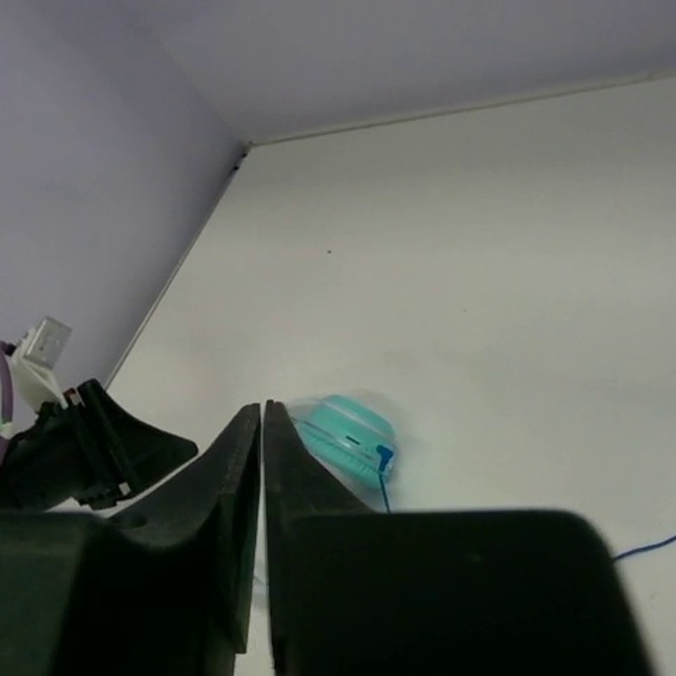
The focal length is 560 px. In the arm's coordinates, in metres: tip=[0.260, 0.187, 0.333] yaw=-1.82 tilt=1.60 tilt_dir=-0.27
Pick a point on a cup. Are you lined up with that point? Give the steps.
Cup: pixel (344, 430)
Going straight down, the gripper lands at: (559, 649)
Offset right in the image ≈ -0.093 m
Offset up in the image ≈ 0.150 m
Image right, in the arm's axes = (cos(yaw), sin(yaw)) = (cos(-1.82), sin(-1.82)) = (-0.247, -0.969)
Image up, in the arm's axes = (-sin(yaw), cos(yaw)) = (0.969, -0.247)
Move = offset right × image right + offset up × image up = -0.093 × (-0.247, -0.969) + 0.150 × (0.969, -0.247) = (0.168, 0.053) m
Target = tip + move = (0.260, 0.187) + (0.168, 0.053) = (0.428, 0.240) m
Length of the move = √(0.168² + 0.053²) = 0.176 m
Lined up (within 0.02 m)? 0.176 ≥ 0.02, so no
